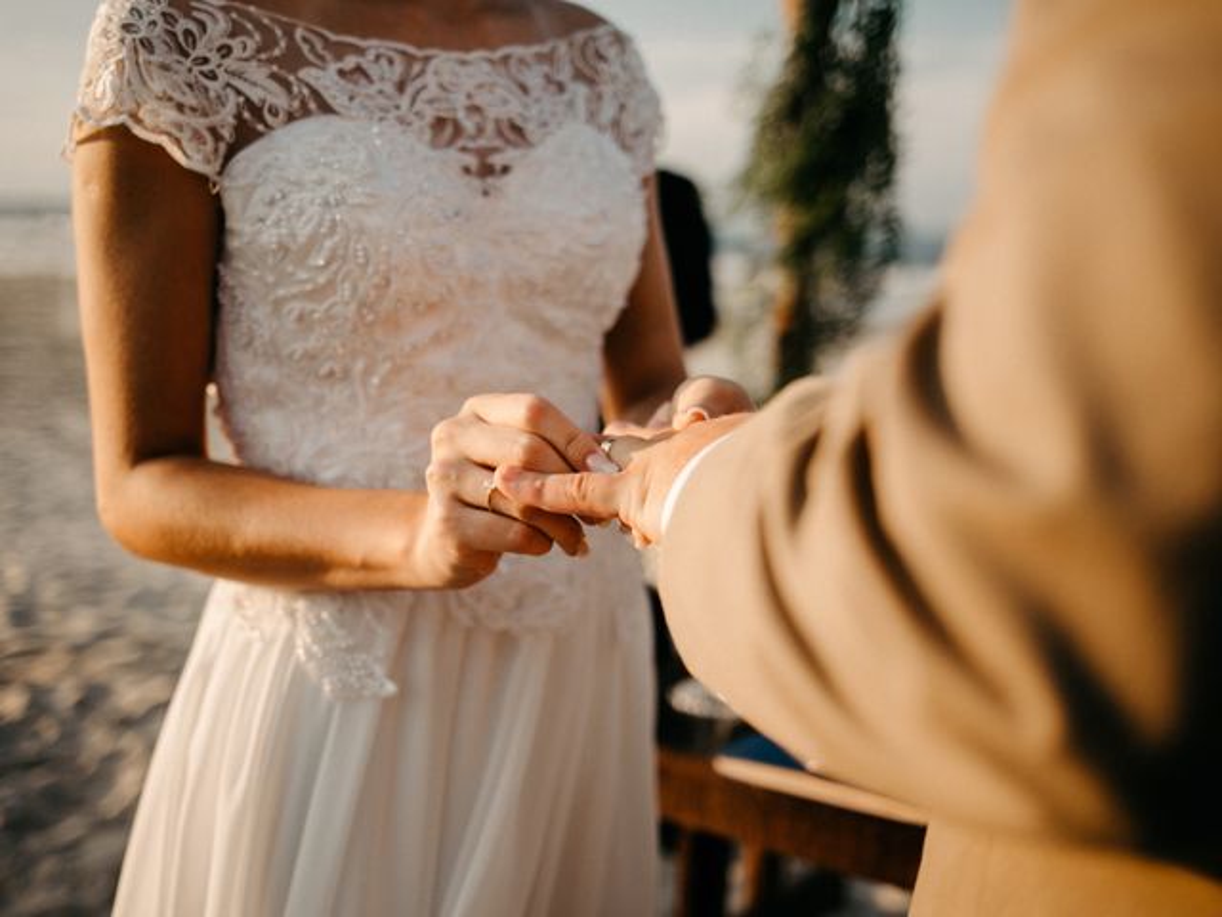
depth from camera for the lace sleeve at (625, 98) about 39.3 inches
